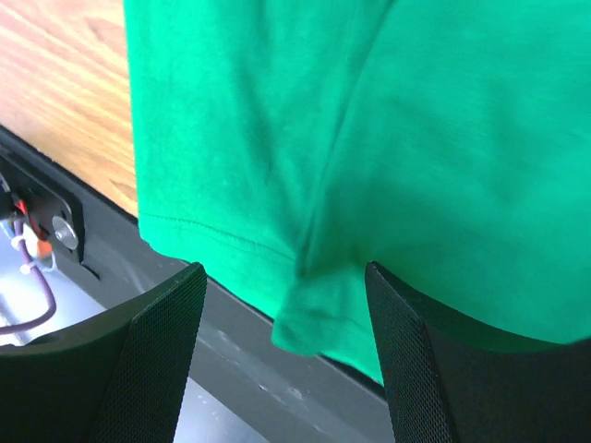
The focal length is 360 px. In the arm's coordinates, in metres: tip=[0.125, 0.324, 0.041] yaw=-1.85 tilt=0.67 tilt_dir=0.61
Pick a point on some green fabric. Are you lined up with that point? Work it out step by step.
Green fabric: pixel (319, 138)
Where the gripper would land if lowered straight down: (307, 249)
Gap right in the picture ≈ 0.003 m
Gap up in the picture ≈ 0.049 m
Picture right, in the arm's axes = (cos(yaw), sin(yaw)) = (cos(-1.85), sin(-1.85)) = (-0.276, -0.961)
Picture up, in the arm's axes = (-sin(yaw), cos(yaw)) = (0.961, -0.276)
Move = gap right × picture right + gap up × picture up = 0.003 × (-0.276, -0.961) + 0.049 × (0.961, -0.276) = (0.046, -0.016) m
Goal = tip + move = (0.125, 0.324) + (0.046, -0.016) = (0.171, 0.308) m
Length of the move = √(0.046² + (-0.016)²) = 0.049 m
Lined up (within 0.02 m)? 0.049 ≥ 0.02, so no
